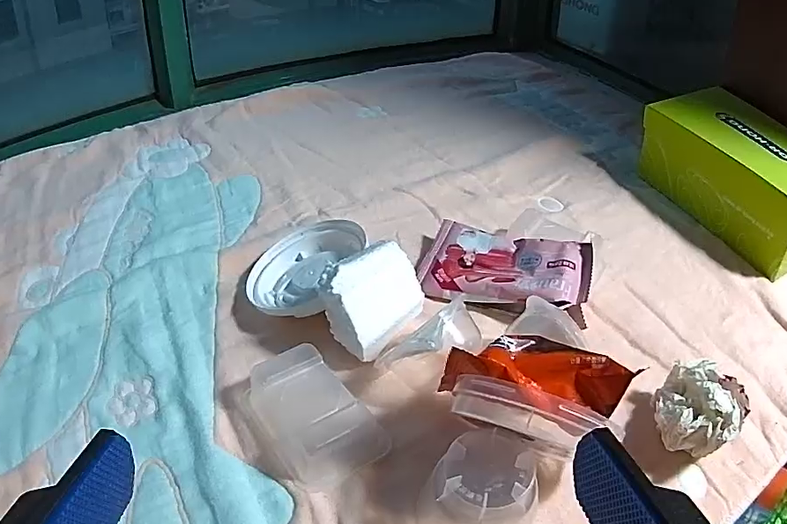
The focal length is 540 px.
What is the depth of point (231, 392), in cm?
33.1
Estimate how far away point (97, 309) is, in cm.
39.3
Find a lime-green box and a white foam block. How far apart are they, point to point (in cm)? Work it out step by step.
Lime-green box: at (763, 189), depth: about 36.9 cm
White foam block: at (372, 292), depth: about 32.9 cm
Gap across the image: about 36.0 cm
Depth gap = 36.9 - 32.9 = 4.0 cm
Distance = sqrt(gap across the image^2 + depth gap^2) = sqrt(36.0^2 + 4.0^2) = 36.2 cm
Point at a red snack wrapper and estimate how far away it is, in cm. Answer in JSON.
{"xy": [592, 380], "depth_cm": 24.1}
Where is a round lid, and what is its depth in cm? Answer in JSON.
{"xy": [293, 269], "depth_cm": 41.3}
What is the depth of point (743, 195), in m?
0.395
